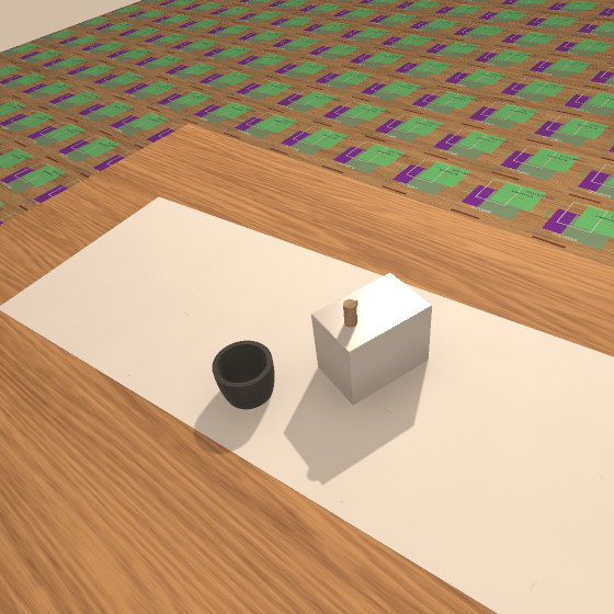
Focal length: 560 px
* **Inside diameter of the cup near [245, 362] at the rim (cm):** 4.1
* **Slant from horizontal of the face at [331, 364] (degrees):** 90
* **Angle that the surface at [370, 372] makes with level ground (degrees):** 90
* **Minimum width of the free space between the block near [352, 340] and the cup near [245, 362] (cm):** 3.8
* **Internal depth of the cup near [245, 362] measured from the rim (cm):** 3.1
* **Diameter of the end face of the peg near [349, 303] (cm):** 1.0
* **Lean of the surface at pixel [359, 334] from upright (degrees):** 90
